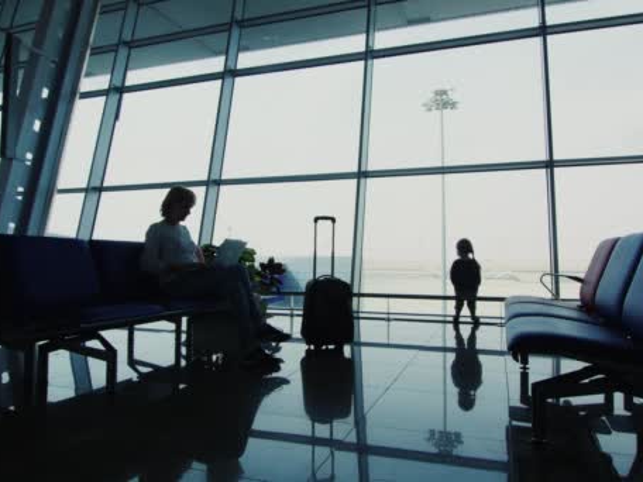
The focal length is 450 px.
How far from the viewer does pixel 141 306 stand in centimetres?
245

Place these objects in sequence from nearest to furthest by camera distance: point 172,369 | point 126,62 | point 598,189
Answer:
point 172,369 < point 598,189 < point 126,62

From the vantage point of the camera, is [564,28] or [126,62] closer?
[564,28]

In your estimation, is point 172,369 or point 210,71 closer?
point 172,369

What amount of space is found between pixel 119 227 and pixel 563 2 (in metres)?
5.89

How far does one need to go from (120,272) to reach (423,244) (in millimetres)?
3419

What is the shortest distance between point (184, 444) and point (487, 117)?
15.3ft

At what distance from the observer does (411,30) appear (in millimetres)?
5495

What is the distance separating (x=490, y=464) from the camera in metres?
1.39

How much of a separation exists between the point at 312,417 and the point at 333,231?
1.96 m

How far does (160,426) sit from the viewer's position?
5.65ft

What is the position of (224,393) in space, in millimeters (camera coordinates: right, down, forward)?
(-464, 735, 2183)

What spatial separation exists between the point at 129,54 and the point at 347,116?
3419 millimetres

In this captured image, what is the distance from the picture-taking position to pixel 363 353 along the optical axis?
323cm

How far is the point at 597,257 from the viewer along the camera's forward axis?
2.65 m

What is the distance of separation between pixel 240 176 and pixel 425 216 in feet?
7.20

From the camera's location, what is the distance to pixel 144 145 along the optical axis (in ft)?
19.6

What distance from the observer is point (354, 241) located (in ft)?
16.2

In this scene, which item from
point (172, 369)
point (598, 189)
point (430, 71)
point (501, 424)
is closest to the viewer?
point (501, 424)

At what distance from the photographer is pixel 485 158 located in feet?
15.6

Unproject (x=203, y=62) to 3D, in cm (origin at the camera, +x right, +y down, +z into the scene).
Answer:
(-157, -237, 605)

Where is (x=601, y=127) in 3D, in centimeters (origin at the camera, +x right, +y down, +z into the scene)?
(277, -112, 445)
